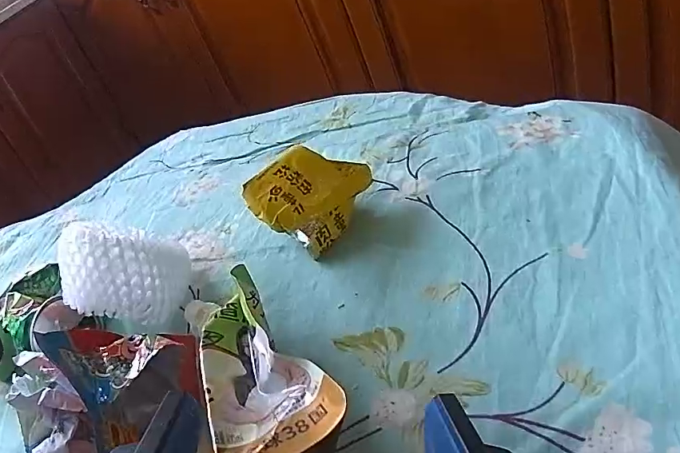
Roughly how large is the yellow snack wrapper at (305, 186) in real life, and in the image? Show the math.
True size ≈ 5.5 cm
Opposite edges: (271, 163), (349, 217)
Apparent size = √((349 - 271)² + (217 - 163)²) = 95 px
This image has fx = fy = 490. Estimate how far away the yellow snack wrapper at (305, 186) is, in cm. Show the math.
Distance from the camera = focal length · true size / apparent size = 490 · 5.5 / 95 = 28.4 cm
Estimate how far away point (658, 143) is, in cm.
23.9
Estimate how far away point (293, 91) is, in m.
1.030
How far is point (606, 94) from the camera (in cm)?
65.1
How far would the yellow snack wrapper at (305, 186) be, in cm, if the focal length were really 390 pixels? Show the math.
Distance from the camera = focal length · true size / apparent size = 390 · 5.5 / 95 = 22.6 cm
